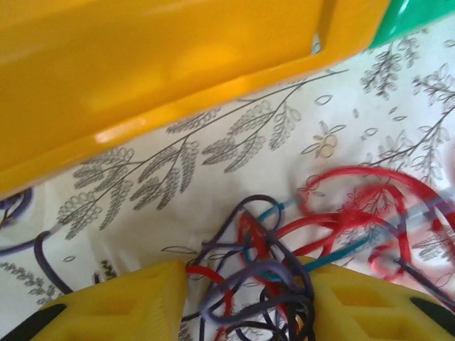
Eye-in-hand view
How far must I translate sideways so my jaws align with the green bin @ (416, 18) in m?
0.04 right
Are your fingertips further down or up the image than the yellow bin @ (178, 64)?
Down.
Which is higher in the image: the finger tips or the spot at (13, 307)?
The finger tips.
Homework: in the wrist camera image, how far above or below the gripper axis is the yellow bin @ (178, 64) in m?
0.07 up
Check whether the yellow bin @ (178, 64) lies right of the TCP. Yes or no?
No.
